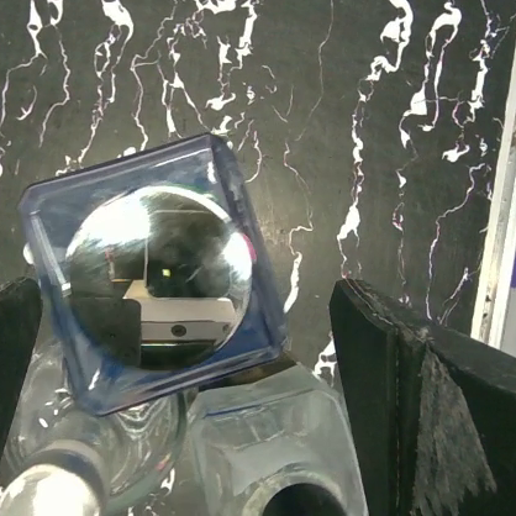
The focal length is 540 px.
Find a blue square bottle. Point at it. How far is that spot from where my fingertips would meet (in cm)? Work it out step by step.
Where the fingertips would meet: pixel (186, 288), depth ≈ 14.9 cm
Blue square bottle: pixel (146, 243), depth ≈ 12.4 cm
Forward = object depth - fingertip depth = 12.4 - 14.9 = -2.5 cm
Right of the fingertips ≈ -0.8 cm
Down from the fingertips ≈ -1.3 cm
Total distance = sqrt(forward^2 + right^2 + down^2) = sqrt((-2.5)^2 + (-0.8)^2 + (-1.3)^2) = 2.9 cm
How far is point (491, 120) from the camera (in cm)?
42.7
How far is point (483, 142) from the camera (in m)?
0.426
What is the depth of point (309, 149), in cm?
41.5
